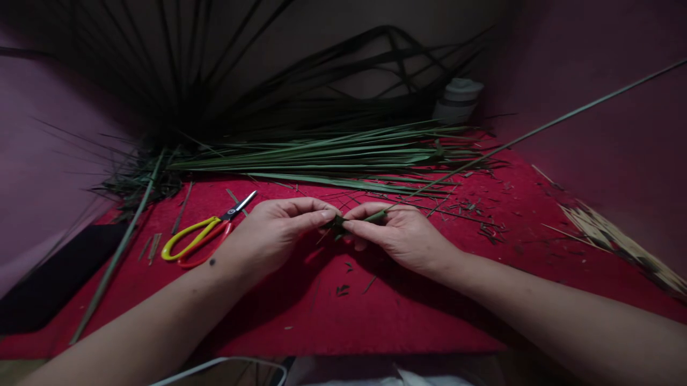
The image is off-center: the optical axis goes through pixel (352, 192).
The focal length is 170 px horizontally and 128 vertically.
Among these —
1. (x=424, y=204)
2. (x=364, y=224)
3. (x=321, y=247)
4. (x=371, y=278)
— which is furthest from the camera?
(x=424, y=204)

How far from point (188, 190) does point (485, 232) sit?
0.52 m

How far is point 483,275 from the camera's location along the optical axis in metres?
0.13

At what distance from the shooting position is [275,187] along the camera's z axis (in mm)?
319

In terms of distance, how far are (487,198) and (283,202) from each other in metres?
0.28

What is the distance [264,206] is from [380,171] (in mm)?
211

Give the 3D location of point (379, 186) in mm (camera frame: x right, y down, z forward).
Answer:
(46, -14, 288)

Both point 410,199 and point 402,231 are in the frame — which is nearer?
point 402,231

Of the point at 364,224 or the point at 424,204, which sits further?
the point at 424,204

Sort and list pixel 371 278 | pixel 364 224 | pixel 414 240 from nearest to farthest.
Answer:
pixel 414 240 → pixel 364 224 → pixel 371 278

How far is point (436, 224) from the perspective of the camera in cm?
23.4

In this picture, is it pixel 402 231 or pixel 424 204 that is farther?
pixel 424 204

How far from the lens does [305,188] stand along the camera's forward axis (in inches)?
12.08

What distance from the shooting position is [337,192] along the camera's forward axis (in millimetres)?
292

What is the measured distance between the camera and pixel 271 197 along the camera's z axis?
0.30m

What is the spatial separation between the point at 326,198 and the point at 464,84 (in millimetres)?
384

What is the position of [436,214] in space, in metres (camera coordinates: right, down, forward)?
(0.118, 0.042, 0.241)

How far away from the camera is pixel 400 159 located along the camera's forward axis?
1.003 feet

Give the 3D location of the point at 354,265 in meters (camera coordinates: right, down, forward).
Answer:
(0.002, 0.118, 0.205)

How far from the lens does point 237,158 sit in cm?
34.9

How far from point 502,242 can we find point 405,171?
7.31 inches

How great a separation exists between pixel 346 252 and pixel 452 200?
183 mm

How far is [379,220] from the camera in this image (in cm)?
17.1
